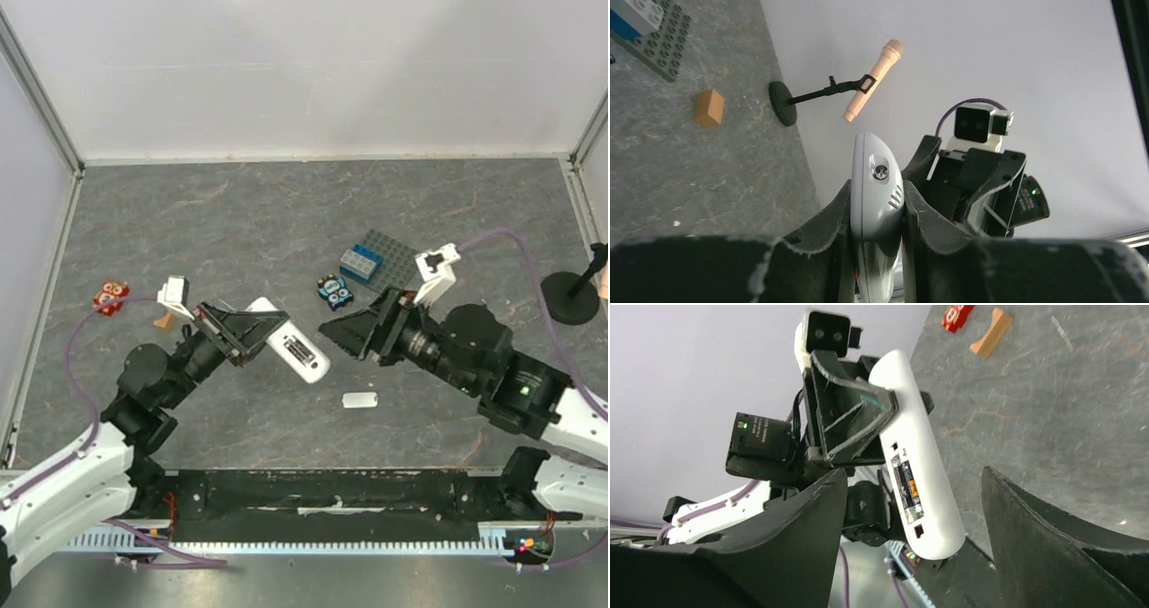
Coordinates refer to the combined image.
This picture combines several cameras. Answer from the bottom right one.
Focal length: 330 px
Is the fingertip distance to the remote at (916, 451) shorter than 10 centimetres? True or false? True.
